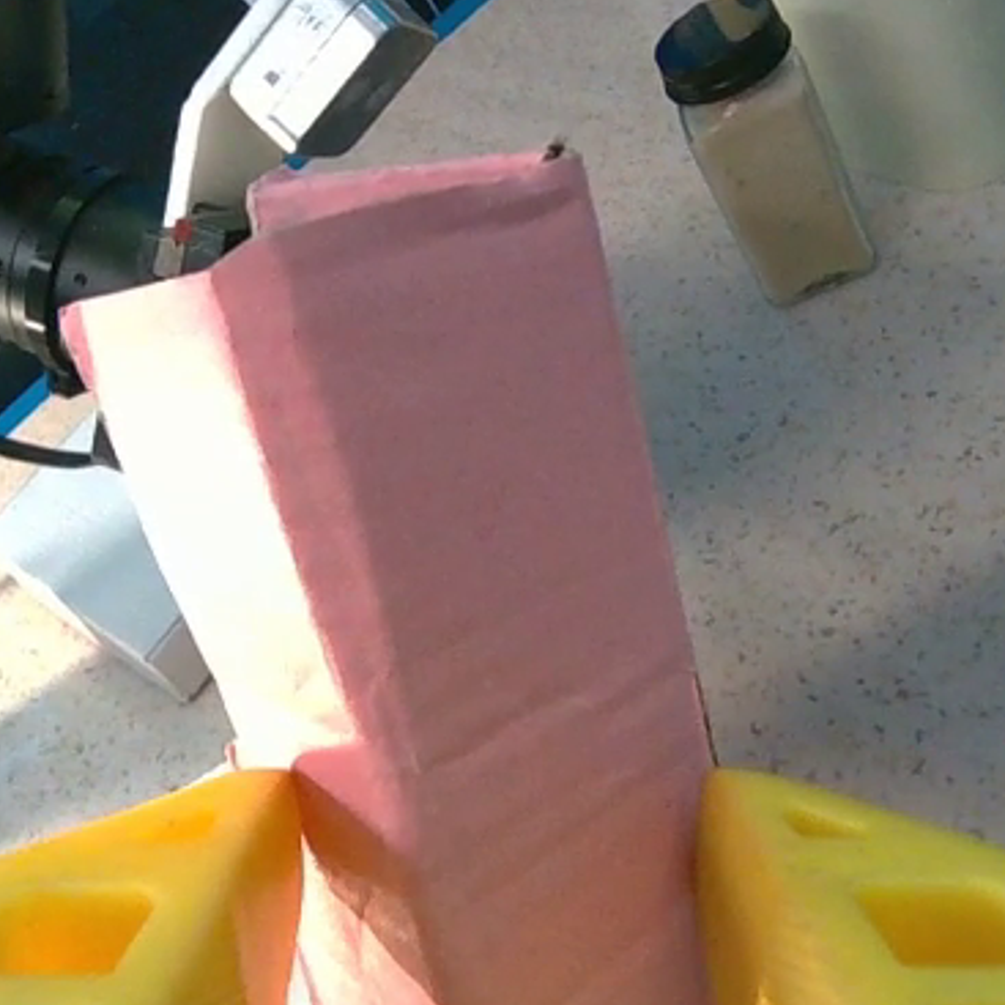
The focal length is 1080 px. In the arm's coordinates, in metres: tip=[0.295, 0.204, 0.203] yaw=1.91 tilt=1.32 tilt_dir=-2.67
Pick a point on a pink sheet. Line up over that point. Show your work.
Pink sheet: pixel (376, 423)
Going straight down, the gripper lands at: (496, 825)
Offset right in the picture ~ 0.011 m (as if seen from straight overhead; perspective puts the point's pixel left of the landing spot)
Offset up in the picture ~ 0.011 m
Picture right, in the arm's axes = (cos(yaw), sin(yaw)) = (cos(1.91), sin(1.91)) = (-0.333, 0.943)
Picture up, in the arm's axes = (-sin(yaw), cos(yaw)) = (-0.943, -0.333)
Move = offset right * picture right + offset up * picture up = 0.011 * (-0.333, 0.943) + 0.011 * (-0.943, -0.333) = (-0.014, 0.007) m
New position = tip + move = (0.295, 0.204) + (-0.014, 0.007) = (0.281, 0.211) m
Length of the move = sqrt((-0.014)**2 + 0.007**2) = 0.016 m
Lined up to begin with (within 0.02 m)? 0.016 < 0.02, so yes
